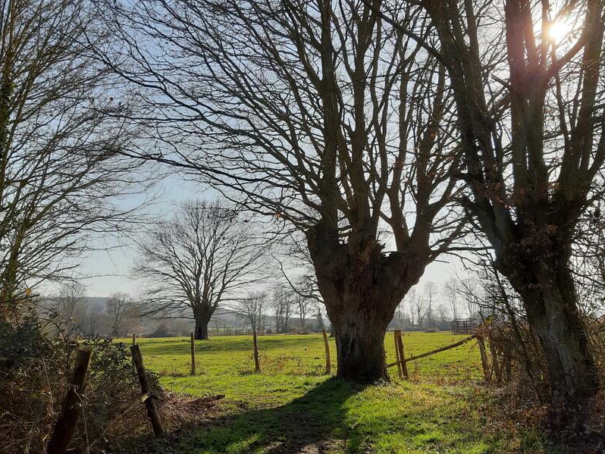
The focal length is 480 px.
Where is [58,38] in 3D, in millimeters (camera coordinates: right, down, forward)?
(-4868, -3766, 9502)

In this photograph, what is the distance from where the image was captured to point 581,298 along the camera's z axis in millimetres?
5875

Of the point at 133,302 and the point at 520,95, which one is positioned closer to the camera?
the point at 520,95

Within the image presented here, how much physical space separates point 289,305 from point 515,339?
44602mm

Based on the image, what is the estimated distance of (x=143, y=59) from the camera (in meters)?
9.70

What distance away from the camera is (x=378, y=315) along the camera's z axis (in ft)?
35.8

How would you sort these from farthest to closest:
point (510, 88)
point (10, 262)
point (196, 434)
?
point (10, 262) → point (196, 434) → point (510, 88)

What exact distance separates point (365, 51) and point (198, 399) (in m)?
8.13

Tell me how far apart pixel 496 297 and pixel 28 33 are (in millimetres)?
9736

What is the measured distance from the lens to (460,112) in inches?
272

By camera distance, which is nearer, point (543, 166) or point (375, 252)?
point (543, 166)

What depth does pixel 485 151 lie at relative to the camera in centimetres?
649

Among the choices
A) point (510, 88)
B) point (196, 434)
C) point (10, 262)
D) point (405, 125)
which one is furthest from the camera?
point (405, 125)

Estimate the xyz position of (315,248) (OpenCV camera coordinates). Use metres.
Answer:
(0.30, 0.51, 11.35)

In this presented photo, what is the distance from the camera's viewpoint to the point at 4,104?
9105mm

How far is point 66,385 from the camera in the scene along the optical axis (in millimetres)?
5496

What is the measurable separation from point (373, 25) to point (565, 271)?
697 cm

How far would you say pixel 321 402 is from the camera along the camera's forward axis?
965 cm

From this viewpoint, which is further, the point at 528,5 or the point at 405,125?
the point at 405,125

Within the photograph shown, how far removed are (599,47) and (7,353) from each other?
765 centimetres

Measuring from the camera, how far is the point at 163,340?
133 feet

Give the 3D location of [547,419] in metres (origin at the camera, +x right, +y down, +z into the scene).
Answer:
(2.93, 2.31, 5.73)

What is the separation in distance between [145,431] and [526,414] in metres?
5.45
